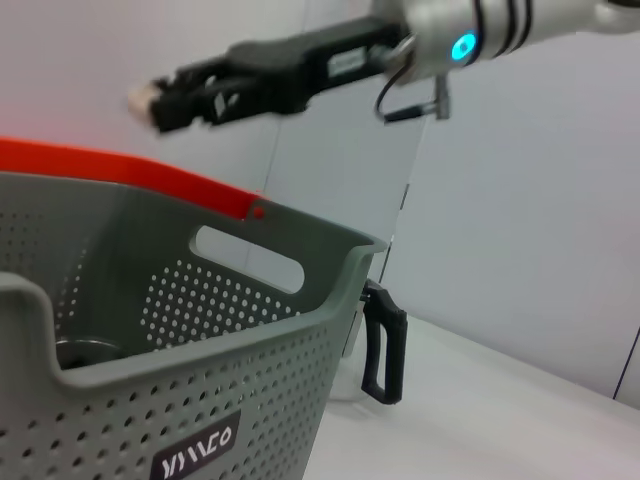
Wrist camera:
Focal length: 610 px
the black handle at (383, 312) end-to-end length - 111 mm
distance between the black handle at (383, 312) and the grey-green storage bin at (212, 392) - 331 mm
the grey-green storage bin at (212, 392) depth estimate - 272 mm
